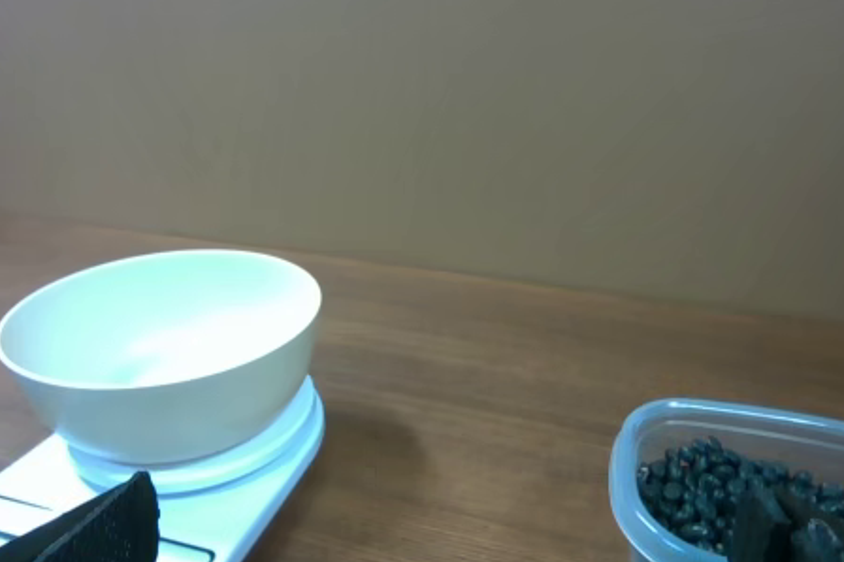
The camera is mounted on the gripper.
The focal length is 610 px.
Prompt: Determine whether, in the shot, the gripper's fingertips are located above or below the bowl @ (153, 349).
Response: below

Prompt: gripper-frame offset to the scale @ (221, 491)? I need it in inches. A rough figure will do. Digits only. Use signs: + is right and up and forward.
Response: (-5, -6, 7)

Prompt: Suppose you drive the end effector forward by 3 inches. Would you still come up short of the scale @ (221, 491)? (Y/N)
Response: Y

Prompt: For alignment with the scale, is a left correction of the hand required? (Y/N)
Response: Y

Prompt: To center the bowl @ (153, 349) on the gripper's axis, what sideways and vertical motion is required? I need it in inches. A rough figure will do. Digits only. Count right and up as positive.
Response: (-8, -5)

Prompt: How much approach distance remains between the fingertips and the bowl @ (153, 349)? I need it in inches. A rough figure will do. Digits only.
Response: 11

